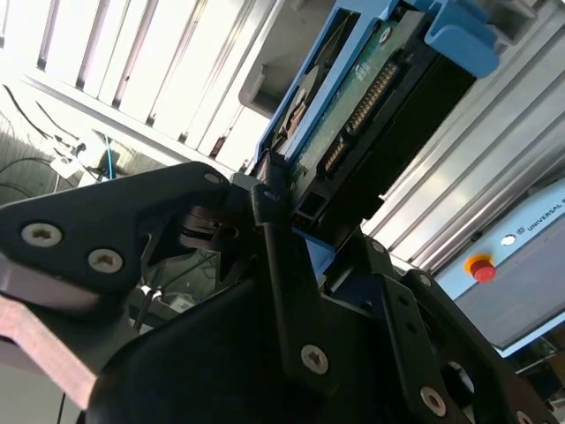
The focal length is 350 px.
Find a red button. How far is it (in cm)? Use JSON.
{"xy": [483, 271], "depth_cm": 45.3}
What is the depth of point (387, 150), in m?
0.108
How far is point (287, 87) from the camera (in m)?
0.368
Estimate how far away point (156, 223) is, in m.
0.091
